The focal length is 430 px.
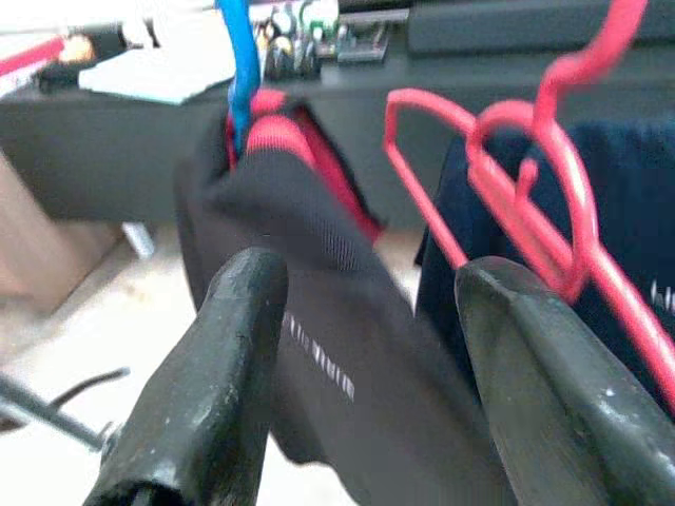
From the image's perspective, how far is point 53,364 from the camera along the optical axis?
101.1cm

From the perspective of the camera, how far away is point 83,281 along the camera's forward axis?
4.009 ft

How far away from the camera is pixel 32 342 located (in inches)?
42.35

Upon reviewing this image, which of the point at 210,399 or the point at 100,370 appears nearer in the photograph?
the point at 210,399

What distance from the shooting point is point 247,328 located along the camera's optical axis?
67 millimetres

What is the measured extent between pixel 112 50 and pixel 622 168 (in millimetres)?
1140

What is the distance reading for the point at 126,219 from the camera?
3.452 feet

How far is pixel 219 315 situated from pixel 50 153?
3.606 ft

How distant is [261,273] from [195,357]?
0.03m

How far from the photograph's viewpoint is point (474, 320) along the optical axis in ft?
0.30

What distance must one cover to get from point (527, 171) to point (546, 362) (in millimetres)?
109

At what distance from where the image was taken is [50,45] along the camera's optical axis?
100.6 centimetres

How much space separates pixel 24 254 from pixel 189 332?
4.027 ft

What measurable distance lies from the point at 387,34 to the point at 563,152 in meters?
0.82

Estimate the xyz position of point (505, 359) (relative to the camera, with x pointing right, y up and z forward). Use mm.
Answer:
(30, -19, 76)

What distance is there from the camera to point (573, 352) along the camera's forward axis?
2.49 inches

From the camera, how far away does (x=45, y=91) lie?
0.92 metres

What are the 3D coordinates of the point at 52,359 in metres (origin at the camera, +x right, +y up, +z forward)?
(-0.684, -0.254, 1.020)

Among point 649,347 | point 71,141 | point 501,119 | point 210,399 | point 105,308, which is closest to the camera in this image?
point 210,399

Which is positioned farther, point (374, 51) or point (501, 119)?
point (374, 51)

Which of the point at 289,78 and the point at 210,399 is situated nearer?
the point at 210,399

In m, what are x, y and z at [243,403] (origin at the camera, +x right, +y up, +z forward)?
(-0.013, -0.021, 0.060)

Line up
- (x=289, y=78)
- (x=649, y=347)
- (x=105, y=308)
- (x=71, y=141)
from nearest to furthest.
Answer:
1. (x=649, y=347)
2. (x=289, y=78)
3. (x=71, y=141)
4. (x=105, y=308)
